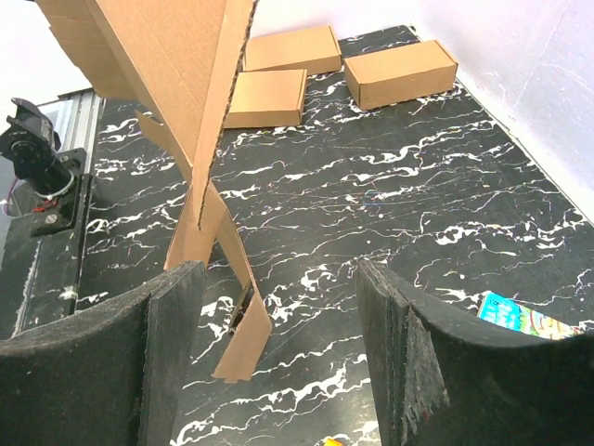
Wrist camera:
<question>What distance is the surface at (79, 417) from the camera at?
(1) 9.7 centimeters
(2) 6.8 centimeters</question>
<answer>(2) 6.8 centimeters</answer>
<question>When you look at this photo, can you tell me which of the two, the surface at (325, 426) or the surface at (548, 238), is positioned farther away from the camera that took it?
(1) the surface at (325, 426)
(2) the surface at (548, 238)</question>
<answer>(2) the surface at (548, 238)</answer>
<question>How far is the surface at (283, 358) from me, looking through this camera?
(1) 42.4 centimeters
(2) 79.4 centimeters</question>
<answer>(1) 42.4 centimeters</answer>
